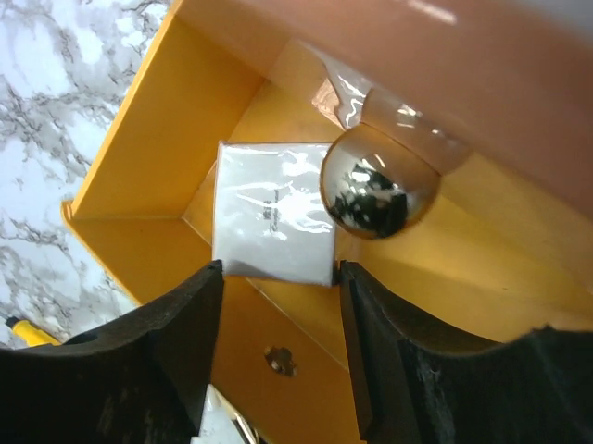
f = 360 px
The side offset from the fingertips to the white compact at (274, 228) works out to 0.4 cm to the left.
Ignoring sideways offset, the white compact at (274, 228) is ahead of the fingertips along the tool axis by 1.0 cm.
